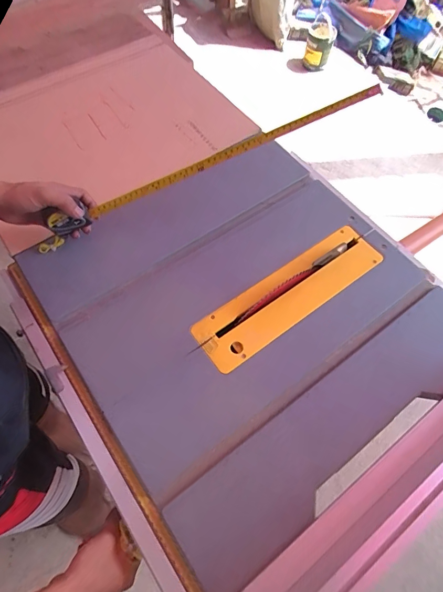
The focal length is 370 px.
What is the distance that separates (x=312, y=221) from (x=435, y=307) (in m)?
0.259

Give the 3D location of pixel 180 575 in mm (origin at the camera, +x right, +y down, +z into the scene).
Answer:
(-49, 338, 445)

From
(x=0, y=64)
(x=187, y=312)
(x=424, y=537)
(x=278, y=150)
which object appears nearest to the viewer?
(x=187, y=312)

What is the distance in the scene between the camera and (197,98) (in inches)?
33.74

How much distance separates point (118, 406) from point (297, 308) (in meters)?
0.314

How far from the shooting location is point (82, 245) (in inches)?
25.92

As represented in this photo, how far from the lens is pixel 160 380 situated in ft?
1.801

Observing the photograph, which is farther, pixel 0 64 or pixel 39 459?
pixel 0 64

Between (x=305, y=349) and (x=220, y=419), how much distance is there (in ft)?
0.561

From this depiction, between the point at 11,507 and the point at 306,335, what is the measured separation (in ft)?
1.632

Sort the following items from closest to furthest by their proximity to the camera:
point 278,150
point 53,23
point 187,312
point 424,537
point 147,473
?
point 147,473 → point 187,312 → point 278,150 → point 53,23 → point 424,537

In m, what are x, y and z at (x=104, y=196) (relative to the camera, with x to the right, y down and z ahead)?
(-0.250, -0.212, 0.785)

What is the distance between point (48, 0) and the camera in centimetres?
107.9

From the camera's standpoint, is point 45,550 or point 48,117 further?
point 45,550

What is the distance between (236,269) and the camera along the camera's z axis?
641mm

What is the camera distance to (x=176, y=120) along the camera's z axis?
0.804 m

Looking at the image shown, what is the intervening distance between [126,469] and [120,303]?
25.5 centimetres

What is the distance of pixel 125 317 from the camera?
1.959 ft

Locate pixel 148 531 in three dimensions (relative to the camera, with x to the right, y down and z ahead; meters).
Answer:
(-0.093, 0.299, 0.466)

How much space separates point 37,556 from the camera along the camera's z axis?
1.044m

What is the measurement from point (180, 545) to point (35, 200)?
1.664ft

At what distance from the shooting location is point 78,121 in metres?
0.799
